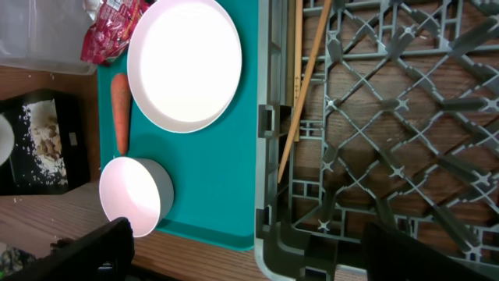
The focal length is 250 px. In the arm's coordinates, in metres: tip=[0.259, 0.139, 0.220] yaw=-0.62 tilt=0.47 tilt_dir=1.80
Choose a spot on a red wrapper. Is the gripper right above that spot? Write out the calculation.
Red wrapper: pixel (107, 35)
Spot straight below the gripper: (315, 147)
Offset right in the picture ≈ -0.314 m
Offset up in the picture ≈ 0.156 m
Picture right, in the arm's axes = (cos(yaw), sin(yaw)) = (cos(-0.62), sin(-0.62)) = (0.814, -0.581)
Picture up, in the arm's axes = (-sin(yaw), cos(yaw)) = (0.581, 0.814)
Move = offset right · picture right + offset up · picture up = -0.314 · (0.814, -0.581) + 0.156 · (0.581, 0.814) = (-0.165, 0.309) m
Goal = tip + move = (0.259, 0.139) + (-0.165, 0.309) = (0.094, 0.448) m
Length of the move = √((-0.165)² + 0.309²) = 0.350 m
Lined up (within 0.02 m)? 0.350 ≥ 0.02, so no
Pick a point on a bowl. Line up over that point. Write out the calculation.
Bowl: pixel (136, 186)
Spot straight below the gripper: (315, 147)
Offset right in the picture ≈ -0.283 m
Offset up in the picture ≈ -0.083 m
Picture right, in the arm's axes = (cos(yaw), sin(yaw)) = (cos(-0.62), sin(-0.62)) = (0.814, -0.581)
Picture up, in the arm's axes = (-sin(yaw), cos(yaw)) = (0.581, 0.814)
Move = offset right · picture right + offset up · picture up = -0.283 · (0.814, -0.581) + (-0.083) · (0.581, 0.814) = (-0.279, 0.097) m
Goal = tip + move = (0.259, 0.139) + (-0.279, 0.097) = (-0.020, 0.236) m
Length of the move = √((-0.279)² + 0.097²) = 0.295 m
Lined up to begin with (within 0.02 m)? 0.295 ≥ 0.02, so no
